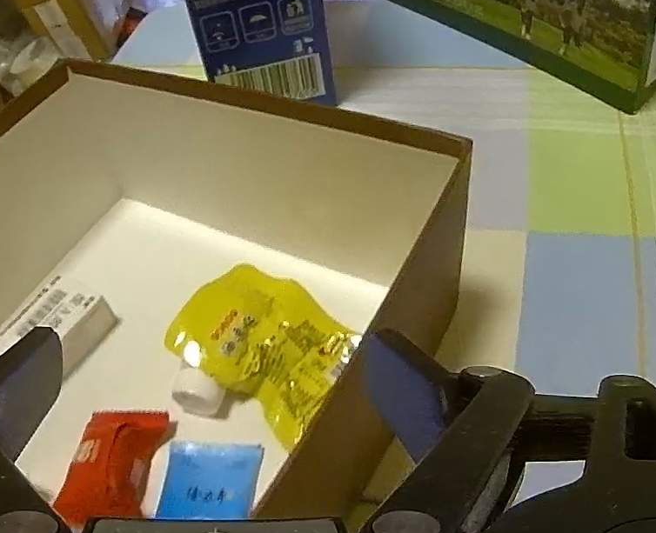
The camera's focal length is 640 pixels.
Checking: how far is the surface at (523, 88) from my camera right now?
It's 471 millimeters away.

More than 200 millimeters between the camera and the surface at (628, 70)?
Yes

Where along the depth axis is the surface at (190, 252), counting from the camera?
Close to 399 millimeters.

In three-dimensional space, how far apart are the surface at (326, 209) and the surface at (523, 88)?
Just about 226 millimeters.

